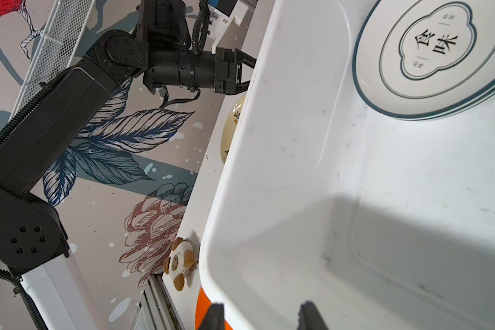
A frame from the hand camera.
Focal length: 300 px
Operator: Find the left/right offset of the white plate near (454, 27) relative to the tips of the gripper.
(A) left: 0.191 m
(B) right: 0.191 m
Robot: B
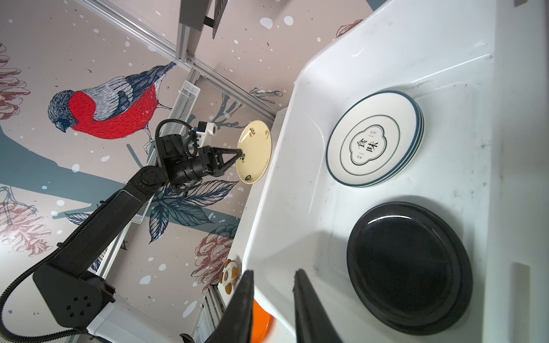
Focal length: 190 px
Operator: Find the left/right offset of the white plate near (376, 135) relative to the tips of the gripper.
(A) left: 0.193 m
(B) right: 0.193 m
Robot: B
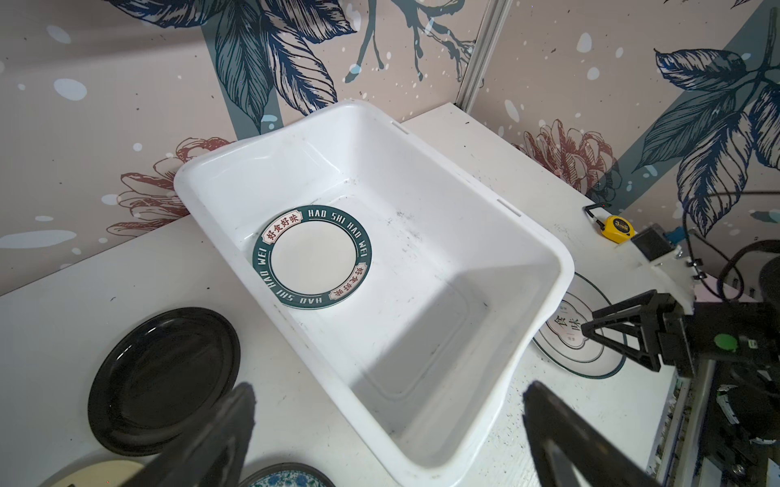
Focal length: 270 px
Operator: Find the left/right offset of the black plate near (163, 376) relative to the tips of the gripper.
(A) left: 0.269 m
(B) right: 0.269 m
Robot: A
